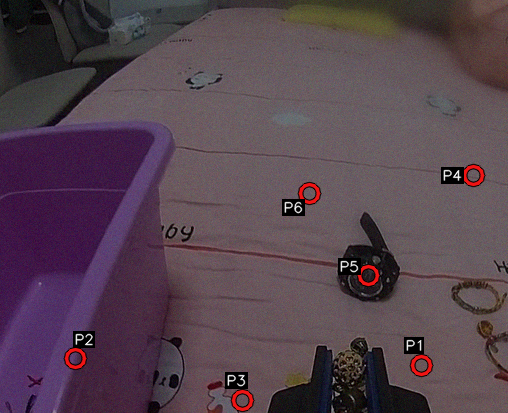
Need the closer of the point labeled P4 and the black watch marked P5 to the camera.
The black watch marked P5.
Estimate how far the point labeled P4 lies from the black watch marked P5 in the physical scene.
About 364mm.
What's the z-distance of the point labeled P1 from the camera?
About 332mm.
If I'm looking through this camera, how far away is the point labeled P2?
About 160mm.
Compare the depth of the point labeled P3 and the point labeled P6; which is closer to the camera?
The point labeled P3.
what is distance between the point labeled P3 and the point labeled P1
About 177mm.
